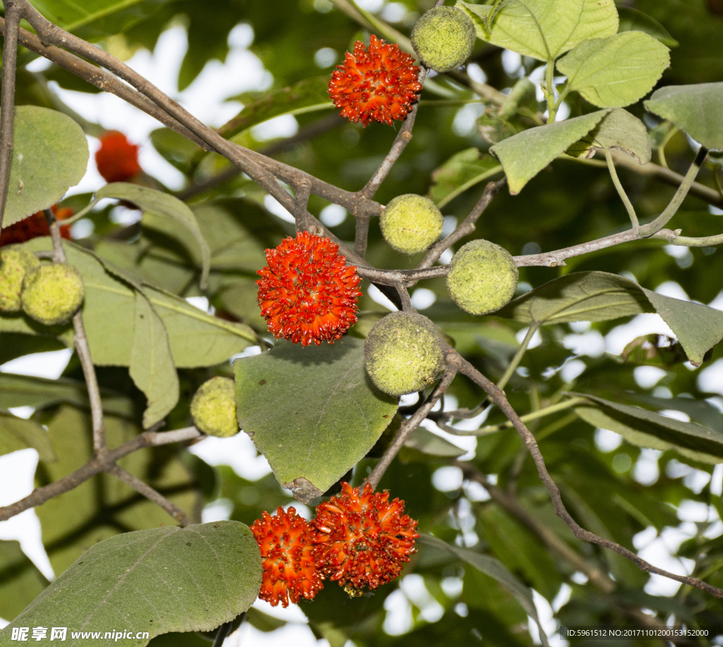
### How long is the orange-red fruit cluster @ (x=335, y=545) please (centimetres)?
3.9

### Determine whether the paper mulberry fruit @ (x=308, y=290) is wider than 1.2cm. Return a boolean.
true

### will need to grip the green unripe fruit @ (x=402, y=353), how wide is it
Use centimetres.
1.9

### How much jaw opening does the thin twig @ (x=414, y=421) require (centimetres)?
0.3

